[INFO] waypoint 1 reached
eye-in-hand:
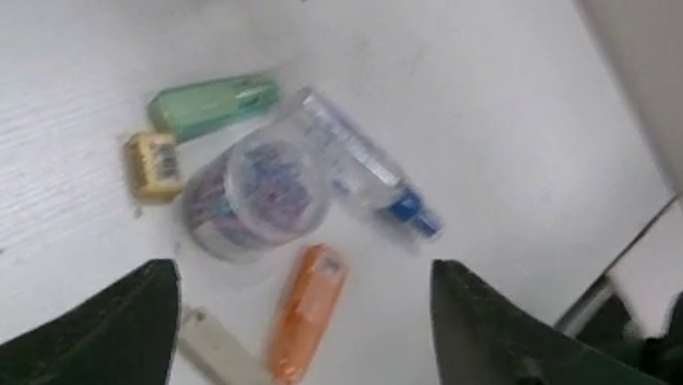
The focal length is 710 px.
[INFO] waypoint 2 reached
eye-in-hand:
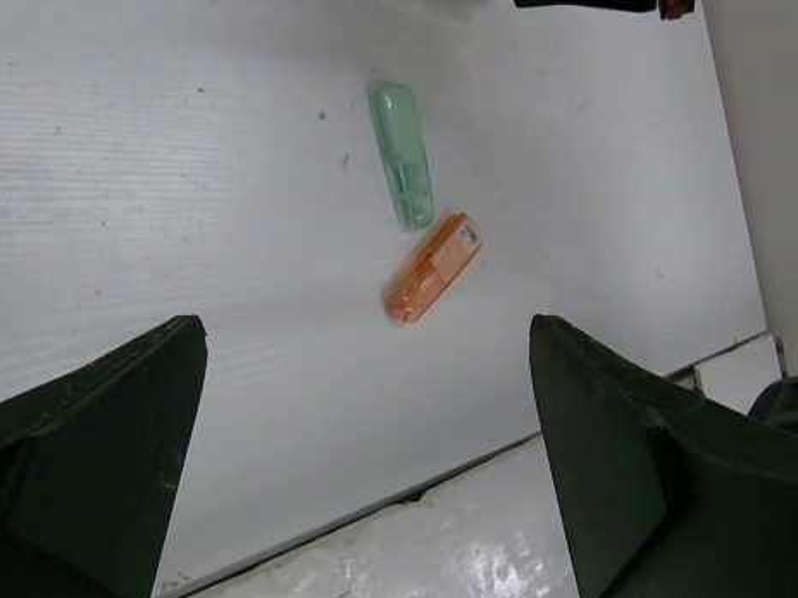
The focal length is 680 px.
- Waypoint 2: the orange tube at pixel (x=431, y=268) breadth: 2.8 centimeters
